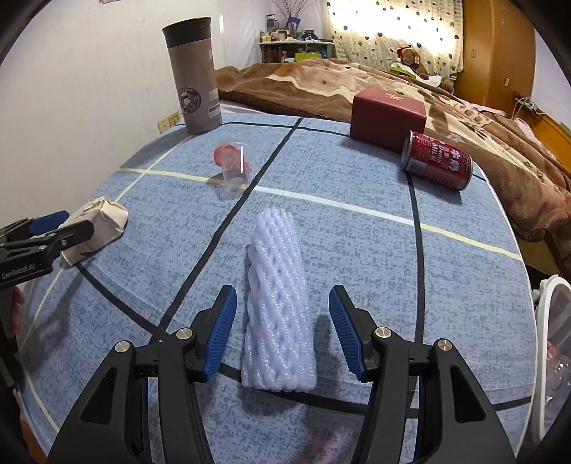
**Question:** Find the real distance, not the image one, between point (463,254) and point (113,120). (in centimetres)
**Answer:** 126.2 centimetres

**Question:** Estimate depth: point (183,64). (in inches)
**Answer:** 8.6 inches

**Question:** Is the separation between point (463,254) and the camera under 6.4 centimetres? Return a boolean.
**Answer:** False

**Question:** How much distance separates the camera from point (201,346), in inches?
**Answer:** 2.8 inches

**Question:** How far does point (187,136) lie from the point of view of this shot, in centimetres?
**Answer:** 30.9 centimetres

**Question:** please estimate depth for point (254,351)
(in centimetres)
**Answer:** 9.3 centimetres

